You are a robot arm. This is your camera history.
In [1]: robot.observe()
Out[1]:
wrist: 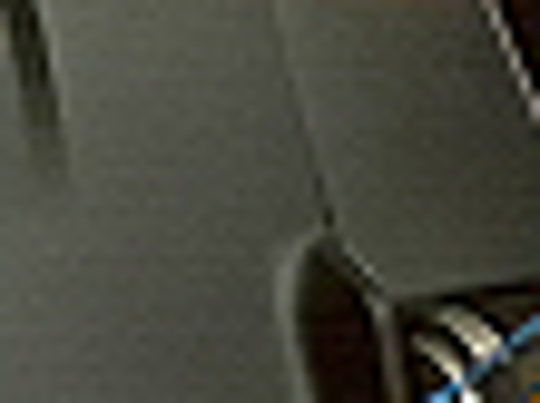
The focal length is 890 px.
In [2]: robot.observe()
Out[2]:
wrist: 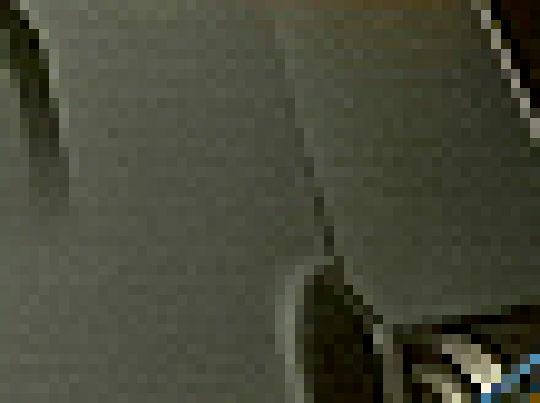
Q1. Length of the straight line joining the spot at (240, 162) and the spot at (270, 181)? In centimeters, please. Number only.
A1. 1.8

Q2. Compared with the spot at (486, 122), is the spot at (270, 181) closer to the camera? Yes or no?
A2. yes

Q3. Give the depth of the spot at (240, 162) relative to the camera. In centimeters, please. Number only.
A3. 47.1

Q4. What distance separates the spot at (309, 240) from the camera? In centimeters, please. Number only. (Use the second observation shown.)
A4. 45.9

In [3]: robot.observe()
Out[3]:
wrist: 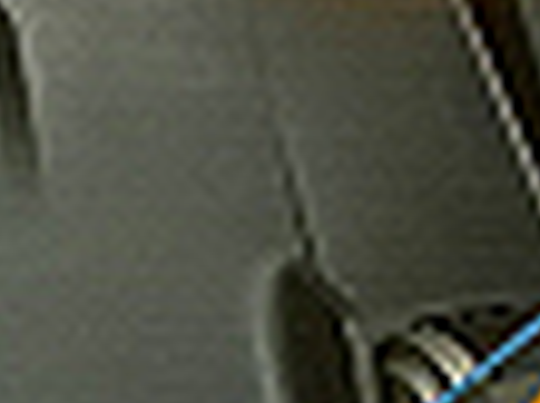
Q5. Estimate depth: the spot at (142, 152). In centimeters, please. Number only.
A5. 46.5

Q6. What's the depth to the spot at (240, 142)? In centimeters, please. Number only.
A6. 48.0

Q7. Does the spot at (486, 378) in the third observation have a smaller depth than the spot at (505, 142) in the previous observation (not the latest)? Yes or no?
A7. yes

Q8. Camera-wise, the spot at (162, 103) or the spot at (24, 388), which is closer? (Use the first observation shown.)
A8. spot at (24, 388)

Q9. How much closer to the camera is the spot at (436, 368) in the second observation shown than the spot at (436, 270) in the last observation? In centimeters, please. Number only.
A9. 13.7

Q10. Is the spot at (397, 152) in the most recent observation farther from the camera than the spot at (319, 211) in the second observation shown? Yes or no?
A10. yes

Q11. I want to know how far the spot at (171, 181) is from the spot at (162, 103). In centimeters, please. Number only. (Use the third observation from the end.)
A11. 4.4

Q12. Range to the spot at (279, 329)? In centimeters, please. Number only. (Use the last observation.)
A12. 43.7

